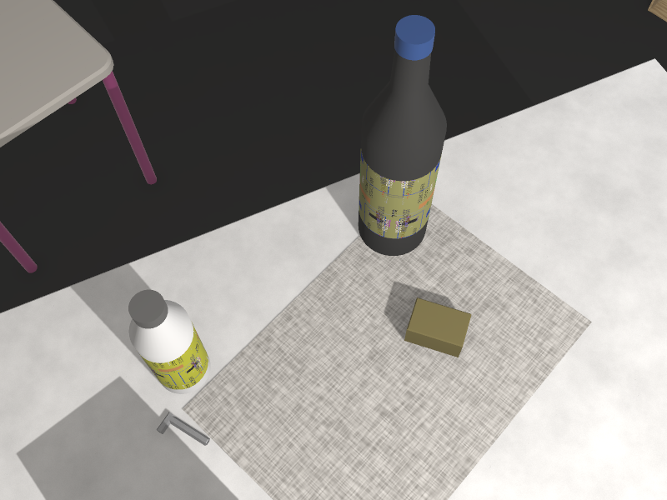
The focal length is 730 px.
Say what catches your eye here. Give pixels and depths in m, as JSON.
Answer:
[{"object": "hex key", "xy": [183, 427], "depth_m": 0.710}, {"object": "block", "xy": [438, 327], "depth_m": 0.725}, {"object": "bottle", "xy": [401, 147], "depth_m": 0.629}]

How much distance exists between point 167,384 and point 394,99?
0.348m

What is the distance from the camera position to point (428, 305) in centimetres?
73.7

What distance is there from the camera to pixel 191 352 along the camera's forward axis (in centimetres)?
66.6

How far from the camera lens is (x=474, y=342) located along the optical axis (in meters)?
0.752

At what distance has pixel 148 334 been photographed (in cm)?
61.7

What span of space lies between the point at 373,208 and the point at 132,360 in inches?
11.46

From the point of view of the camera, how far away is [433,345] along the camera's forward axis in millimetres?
738

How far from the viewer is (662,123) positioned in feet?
2.890

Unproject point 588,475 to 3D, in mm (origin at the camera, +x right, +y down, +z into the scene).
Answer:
(241, 214, 691)

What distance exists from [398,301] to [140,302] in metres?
0.285

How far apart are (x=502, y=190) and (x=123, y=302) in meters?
0.441

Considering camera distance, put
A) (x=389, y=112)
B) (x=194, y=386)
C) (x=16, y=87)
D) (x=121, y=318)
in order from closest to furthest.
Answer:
(x=389, y=112)
(x=194, y=386)
(x=121, y=318)
(x=16, y=87)

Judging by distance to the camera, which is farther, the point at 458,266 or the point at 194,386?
the point at 458,266

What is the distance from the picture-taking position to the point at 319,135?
2.028m

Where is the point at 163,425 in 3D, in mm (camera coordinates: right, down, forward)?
(-165, 171, 711)

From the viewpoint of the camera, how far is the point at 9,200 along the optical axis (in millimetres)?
1942

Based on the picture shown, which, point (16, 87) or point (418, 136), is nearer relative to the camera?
point (418, 136)
